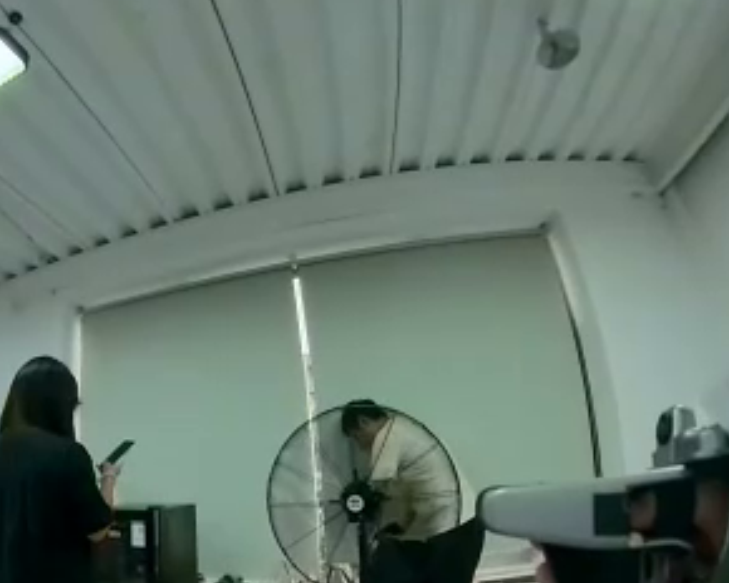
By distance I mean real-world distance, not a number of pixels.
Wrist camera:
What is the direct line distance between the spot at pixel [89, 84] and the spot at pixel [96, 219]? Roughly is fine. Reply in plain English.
That's roughly 1.1 m.
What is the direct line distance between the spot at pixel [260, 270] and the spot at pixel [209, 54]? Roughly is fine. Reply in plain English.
That's roughly 1.5 m.
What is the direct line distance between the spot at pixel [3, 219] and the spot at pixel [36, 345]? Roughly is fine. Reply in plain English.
That's roughly 1.0 m.
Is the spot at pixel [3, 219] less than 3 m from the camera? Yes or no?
Yes
